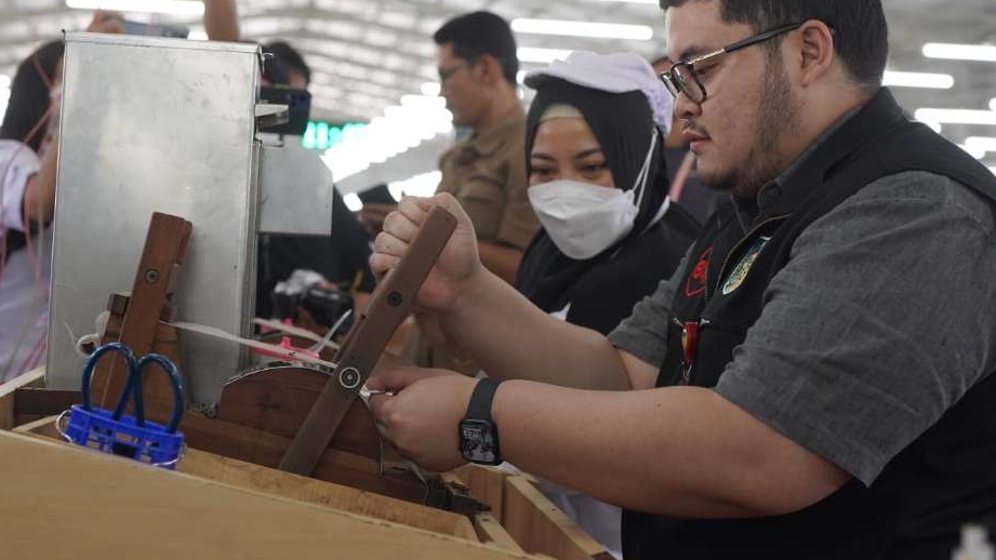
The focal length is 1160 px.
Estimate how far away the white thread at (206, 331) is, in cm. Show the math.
Endpoints: (76, 345), (335, 363)
Real size ≈ 28.3 cm
Size in the image = √((335 − 76)² + (363 − 345)²) = 260 px
Depth = focal length × real size / size in the image = 1160 × 28.3 / 260 = 126.3 cm
